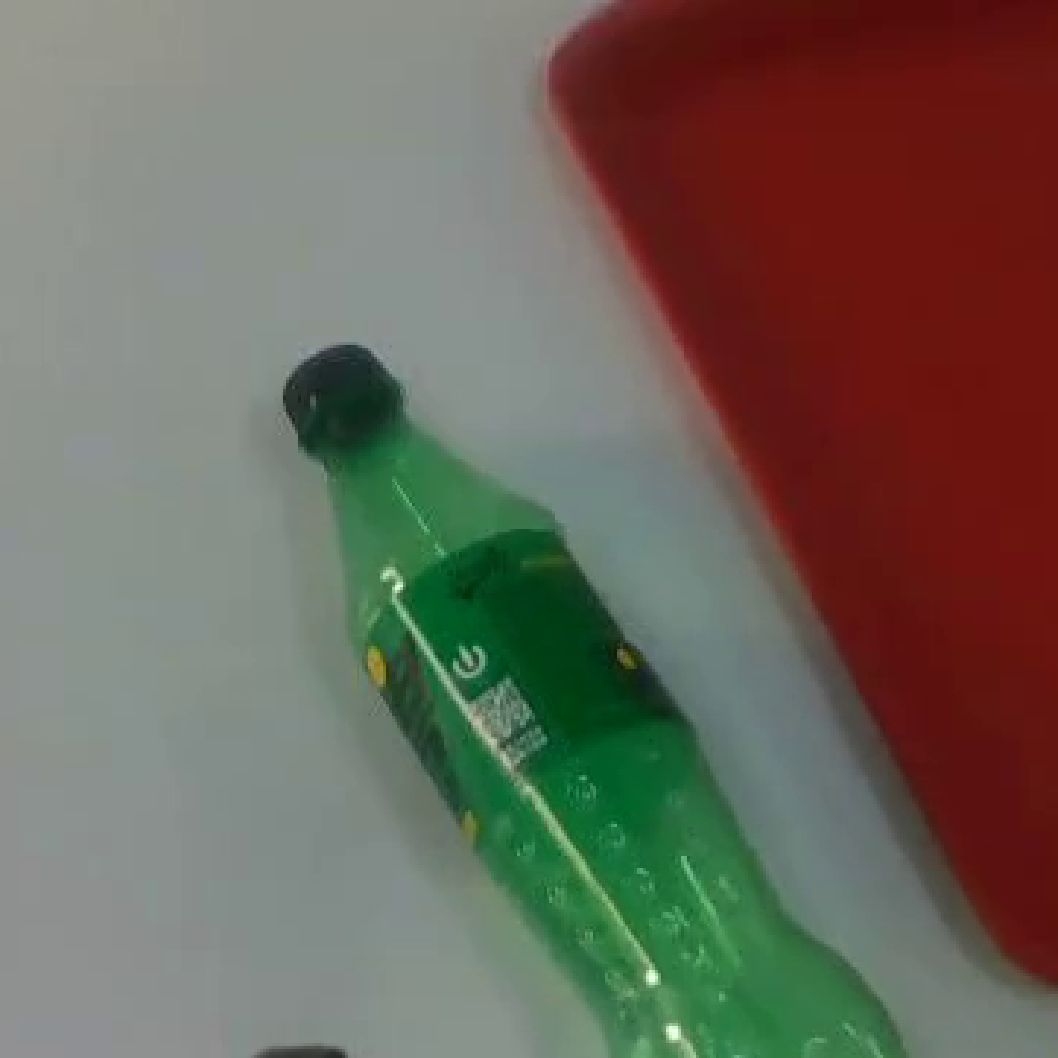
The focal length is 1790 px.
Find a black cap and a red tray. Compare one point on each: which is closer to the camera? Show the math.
Black cap: at (343, 396), depth ≈ 46.6 cm
Red tray: at (971, 208), depth ≈ 56.4 cm
Comparison: 46.6 < 56.4
Answer: black cap
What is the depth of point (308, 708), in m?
0.459
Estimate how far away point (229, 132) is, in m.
0.569
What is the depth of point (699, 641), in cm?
47.5
